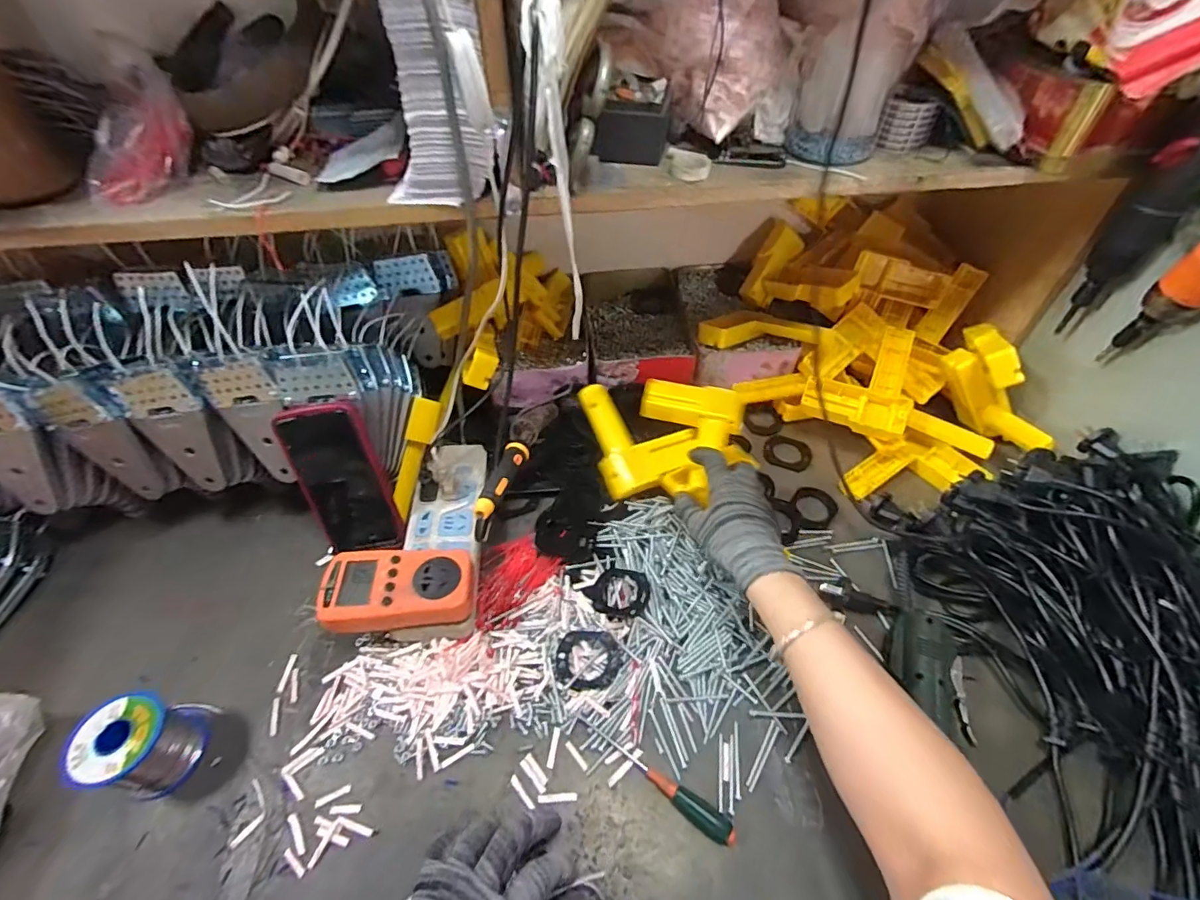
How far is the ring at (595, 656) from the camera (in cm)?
47.0
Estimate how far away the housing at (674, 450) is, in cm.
58.6
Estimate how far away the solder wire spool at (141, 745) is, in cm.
41.5
